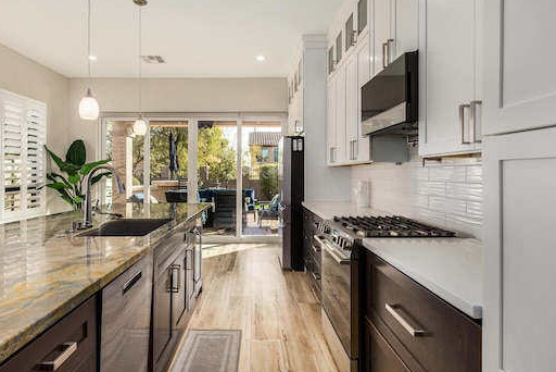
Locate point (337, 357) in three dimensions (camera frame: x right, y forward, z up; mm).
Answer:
(349, 2201, -1025)

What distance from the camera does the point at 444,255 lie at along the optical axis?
5.00 ft

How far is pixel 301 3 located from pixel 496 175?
3055 mm

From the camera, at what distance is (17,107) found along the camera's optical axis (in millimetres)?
4582

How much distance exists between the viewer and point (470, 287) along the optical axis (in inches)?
42.8

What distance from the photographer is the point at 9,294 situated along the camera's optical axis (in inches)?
34.1

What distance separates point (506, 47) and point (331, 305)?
189 centimetres

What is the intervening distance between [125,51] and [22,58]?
1492 millimetres

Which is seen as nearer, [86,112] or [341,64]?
[86,112]

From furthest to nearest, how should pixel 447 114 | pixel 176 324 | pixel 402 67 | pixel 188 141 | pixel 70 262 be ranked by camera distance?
pixel 188 141 > pixel 176 324 > pixel 402 67 > pixel 447 114 > pixel 70 262

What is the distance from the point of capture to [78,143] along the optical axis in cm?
562

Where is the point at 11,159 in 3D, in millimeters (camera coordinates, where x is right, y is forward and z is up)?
(-3547, 4492, 353)

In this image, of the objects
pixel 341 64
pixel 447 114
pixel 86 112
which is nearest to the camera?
pixel 447 114

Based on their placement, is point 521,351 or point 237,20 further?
point 237,20

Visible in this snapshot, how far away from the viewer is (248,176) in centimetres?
591

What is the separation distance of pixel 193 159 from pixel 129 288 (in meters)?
4.68

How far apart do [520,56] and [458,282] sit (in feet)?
2.20

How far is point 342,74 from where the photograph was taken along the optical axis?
345cm

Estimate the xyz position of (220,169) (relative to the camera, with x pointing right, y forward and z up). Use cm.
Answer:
(-96, 591, 29)

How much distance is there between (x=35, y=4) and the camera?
3221 mm

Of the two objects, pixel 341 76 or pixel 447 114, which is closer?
pixel 447 114

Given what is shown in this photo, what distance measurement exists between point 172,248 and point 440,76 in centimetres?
166

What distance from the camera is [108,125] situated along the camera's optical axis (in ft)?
19.2
